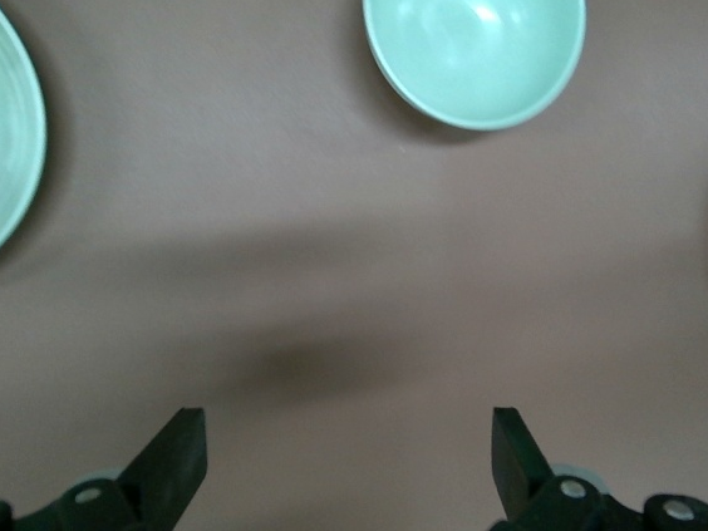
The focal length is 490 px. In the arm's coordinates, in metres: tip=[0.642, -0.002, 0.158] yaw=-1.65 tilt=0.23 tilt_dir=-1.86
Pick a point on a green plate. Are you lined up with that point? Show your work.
Green plate: pixel (9, 107)
Going straight down, the gripper lands at: (310, 297)
Gap right in the picture ≈ -0.161 m
Gap up in the picture ≈ 0.121 m
Picture right, in the arm's axes = (cos(yaw), sin(yaw)) = (cos(-1.65), sin(-1.65)) = (-0.079, -0.997)
Picture up, in the arm's axes = (-sin(yaw), cos(yaw)) = (0.997, -0.079)
Move = gap right × picture right + gap up × picture up = -0.161 × (-0.079, -0.997) + 0.121 × (0.997, -0.079) = (0.133, 0.151) m
New position = tip + move = (0.642, -0.002) + (0.133, 0.151) = (0.775, 0.149) m
Distance to move = √(0.133² + 0.151²) = 0.201 m
Lined up (within 0.02 m)? 0.201 ≥ 0.02, so no
